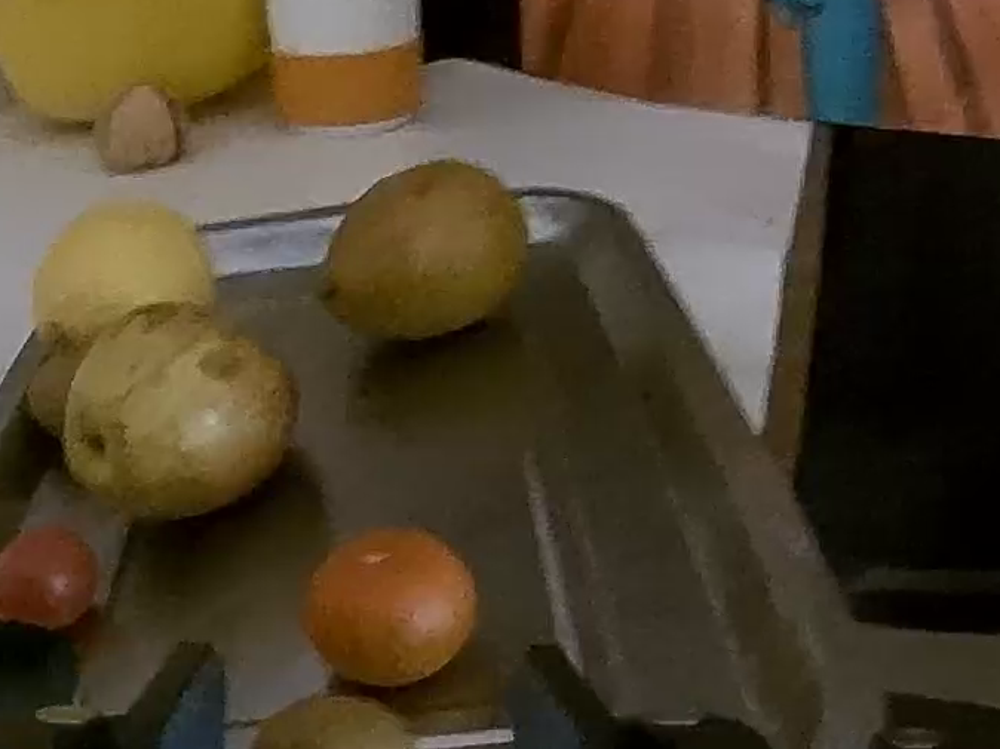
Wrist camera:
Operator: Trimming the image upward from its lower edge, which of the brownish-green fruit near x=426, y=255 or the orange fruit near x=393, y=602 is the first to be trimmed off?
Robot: the orange fruit
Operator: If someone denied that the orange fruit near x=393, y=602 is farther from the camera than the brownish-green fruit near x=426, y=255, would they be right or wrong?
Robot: right
